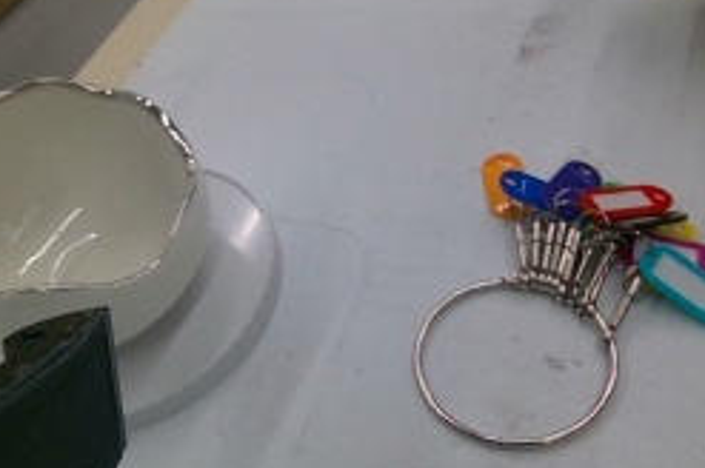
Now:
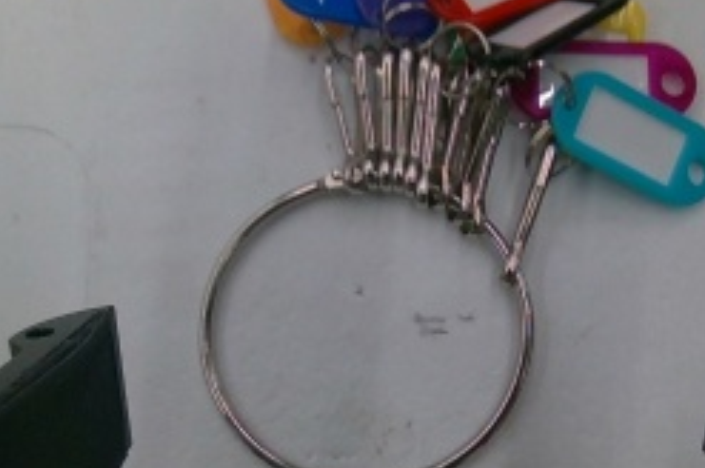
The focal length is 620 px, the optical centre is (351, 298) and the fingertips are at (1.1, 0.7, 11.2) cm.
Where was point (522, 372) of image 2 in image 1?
[609, 395]
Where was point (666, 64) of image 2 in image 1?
out of view
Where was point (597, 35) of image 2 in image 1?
[670, 235]
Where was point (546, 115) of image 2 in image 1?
[636, 262]
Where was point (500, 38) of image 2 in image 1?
[615, 222]
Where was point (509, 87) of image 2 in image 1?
[617, 246]
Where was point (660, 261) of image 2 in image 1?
[700, 352]
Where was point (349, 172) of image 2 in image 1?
[521, 275]
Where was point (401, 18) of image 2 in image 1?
[562, 208]
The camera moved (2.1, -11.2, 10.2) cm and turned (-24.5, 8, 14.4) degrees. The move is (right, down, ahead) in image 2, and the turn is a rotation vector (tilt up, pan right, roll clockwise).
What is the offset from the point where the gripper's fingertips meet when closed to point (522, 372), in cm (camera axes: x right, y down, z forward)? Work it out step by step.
Same point in image 1: (609, 395)
Lens distortion: small
Without the rotation = (609, 395) rotated by (24.5, -8, -14.4) degrees = (503, 71)
Disparity in y = 71 - 372 = -301 px
Pixels from centre = 71 - 298 = -227 px
Depth = (focal length * move down - pixels from centre * move ahead) / disparity = (620 * (-11.2) - (-227) * 10.2) / (-301) = (-6944 - (-2315.4)) / (-301) = -4628.6 / (-301) = 15.4 cm
Right of the camera = (x - centre x) * depth / focal length = (522 - 351) * 15.4 / 620 = 4.2 cm
Down from the camera = (y - centre y) * depth / focal length = (372 - 298) * 15.4 / 620 = 1.8 cm
Offset = (right, down, depth) - fingertips = (4.2, 1.8, 15.4) - (1.1, 0.7, 11.2) = (3.1, 1.1, 4.2) cm
Between the fingers? no
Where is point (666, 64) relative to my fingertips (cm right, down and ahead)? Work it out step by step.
Same point in image 1: out of view, so can't triangulate
Depth: about 15.3 cm
Right of the camera = (x - centre x) * depth / focal length = (666 - 351) * 15.3 / 620 = 7.8 cm
Down from the camera = (y - centre y) * depth / focal length = (64 - 298) * 15.3 / 620 = -5.8 cm
Offset = (right, down, depth) - fingertips = (7.8, -5.8, 15.3) - (1.1, 0.7, 11.2) = (6.7, -6.5, 4.1) cm
Between the fingers? no
